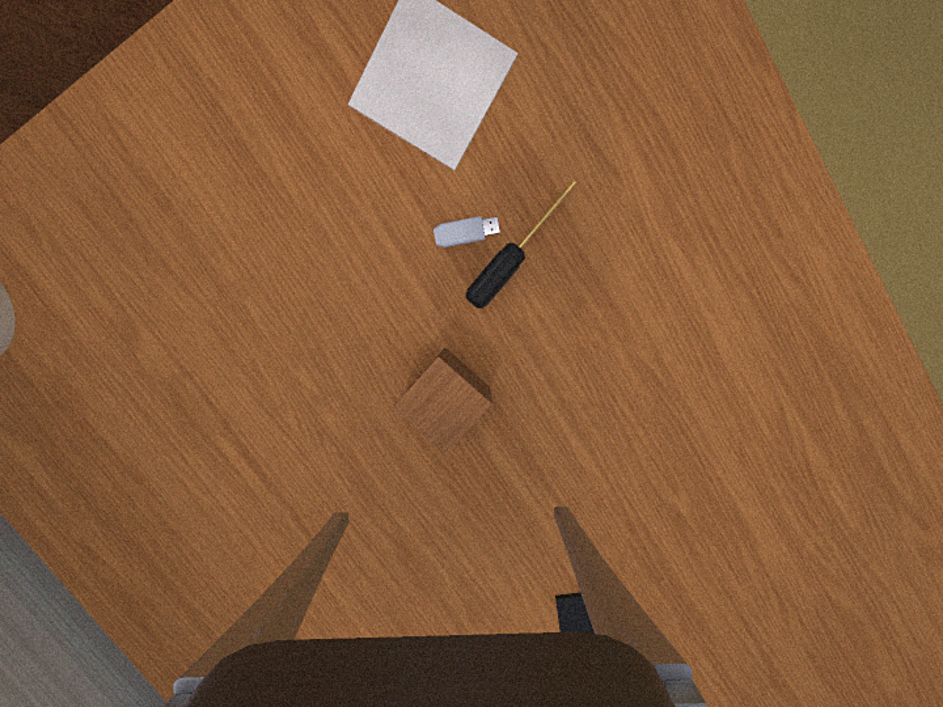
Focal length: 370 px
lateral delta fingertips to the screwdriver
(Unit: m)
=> Right by 0.035 m
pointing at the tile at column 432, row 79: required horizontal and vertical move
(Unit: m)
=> Left by 0.018 m / up by 0.256 m
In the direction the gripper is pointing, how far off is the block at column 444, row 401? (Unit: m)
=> 0.093 m
